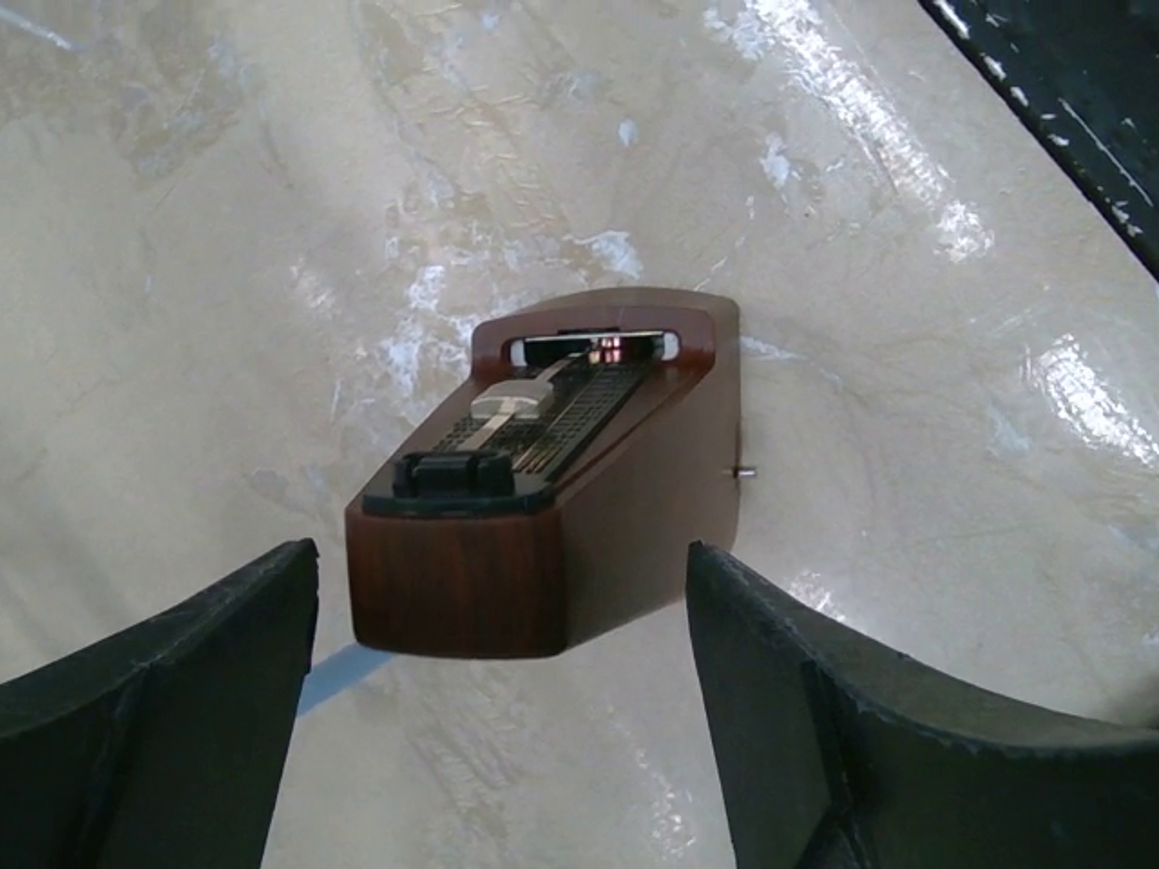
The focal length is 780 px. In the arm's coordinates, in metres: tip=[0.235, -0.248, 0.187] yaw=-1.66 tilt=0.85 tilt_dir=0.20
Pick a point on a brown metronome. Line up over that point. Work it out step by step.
Brown metronome: at (527, 516)
Where the gripper would land: (500, 569)
Gap right in the image ≈ 0.013 m
Gap up in the image ≈ 0.013 m
Image right, in the arm's axes = (cos(yaw), sin(yaw)) = (cos(-1.66), sin(-1.66)) = (-0.089, -0.996)
Image up, in the arm's axes = (-sin(yaw), cos(yaw)) = (0.996, -0.089)
Move = gap right · image right + gap up · image up = 0.013 · (-0.089, -0.996) + 0.013 · (0.996, -0.089) = (0.012, -0.014) m
New position = tip + move = (0.235, -0.248) + (0.012, -0.014) = (0.247, -0.262) m
Distance to move = √(0.012² + (-0.014)²) = 0.018 m
Already lined up (within 0.02 m)? 0.018 < 0.02, so yes
